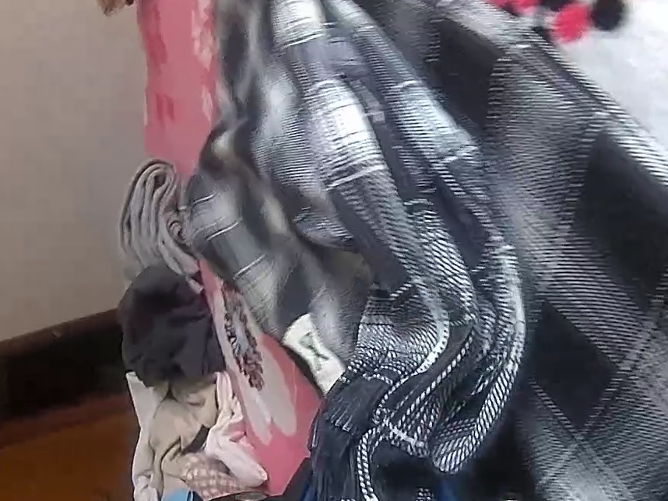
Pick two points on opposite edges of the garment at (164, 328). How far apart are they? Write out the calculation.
Real size ~ 15.1 cm
Endpoints: (148, 266), (178, 380)
Size in pixels = sqrt((178 - 148)**2 + (380 - 266)**2) = 118 px
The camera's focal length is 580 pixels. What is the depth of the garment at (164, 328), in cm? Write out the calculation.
Depth = focal length * real size / size in pixels = 580 * 15.1 / 118 = 74.2 cm
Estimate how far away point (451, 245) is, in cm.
14.0
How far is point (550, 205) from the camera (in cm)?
13.6
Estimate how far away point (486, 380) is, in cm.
13.6
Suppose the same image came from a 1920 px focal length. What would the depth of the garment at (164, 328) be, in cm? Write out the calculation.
Depth = focal length * real size / size in pixels = 1920 * 15.1 / 118 = 245.7 cm
